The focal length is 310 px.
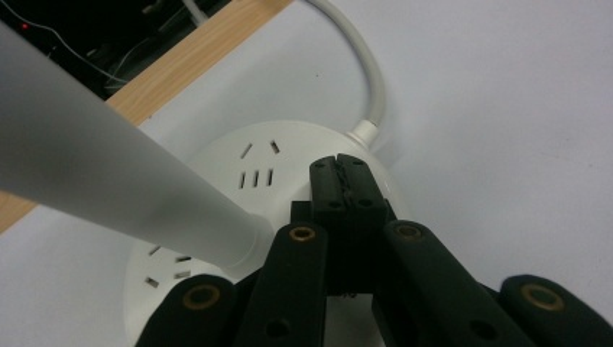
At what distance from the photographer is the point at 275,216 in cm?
11.0

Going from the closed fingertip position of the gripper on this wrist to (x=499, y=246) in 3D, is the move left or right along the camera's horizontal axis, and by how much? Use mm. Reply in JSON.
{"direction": "right", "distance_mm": 62}

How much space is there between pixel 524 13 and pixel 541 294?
0.526 feet

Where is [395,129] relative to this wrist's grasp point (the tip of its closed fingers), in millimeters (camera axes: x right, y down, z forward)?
(34, -29, 39)

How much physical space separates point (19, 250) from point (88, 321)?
0.093 metres

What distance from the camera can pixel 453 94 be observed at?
0.151m

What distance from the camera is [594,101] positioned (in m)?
0.127

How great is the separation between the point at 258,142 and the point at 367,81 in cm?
7.4

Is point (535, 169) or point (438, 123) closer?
point (535, 169)

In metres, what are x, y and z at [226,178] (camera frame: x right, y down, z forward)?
(-0.034, 0.002, 0.135)

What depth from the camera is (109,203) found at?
63 millimetres

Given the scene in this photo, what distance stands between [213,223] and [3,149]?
0.152ft

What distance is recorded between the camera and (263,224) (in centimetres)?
10.0

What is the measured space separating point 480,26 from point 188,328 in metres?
0.187

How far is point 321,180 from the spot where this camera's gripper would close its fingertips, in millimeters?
24

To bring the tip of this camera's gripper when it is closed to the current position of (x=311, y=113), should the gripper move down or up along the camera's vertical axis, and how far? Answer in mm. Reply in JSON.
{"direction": "up", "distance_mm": 41}

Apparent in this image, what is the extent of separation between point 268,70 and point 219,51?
0.081 metres

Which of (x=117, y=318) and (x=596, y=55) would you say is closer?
(x=596, y=55)

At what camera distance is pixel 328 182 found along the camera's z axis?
0.289 feet

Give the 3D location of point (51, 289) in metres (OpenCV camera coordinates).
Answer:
(-0.151, 0.069, 0.184)

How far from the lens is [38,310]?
180mm

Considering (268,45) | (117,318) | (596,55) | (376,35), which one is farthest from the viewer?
(268,45)

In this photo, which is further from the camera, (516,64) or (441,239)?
(516,64)

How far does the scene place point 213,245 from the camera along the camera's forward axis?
0.089m

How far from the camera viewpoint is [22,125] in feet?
0.154

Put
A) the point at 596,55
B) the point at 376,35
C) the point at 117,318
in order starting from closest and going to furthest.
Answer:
the point at 596,55 < the point at 117,318 < the point at 376,35

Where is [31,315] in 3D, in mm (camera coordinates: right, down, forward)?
(-159, 82, 180)
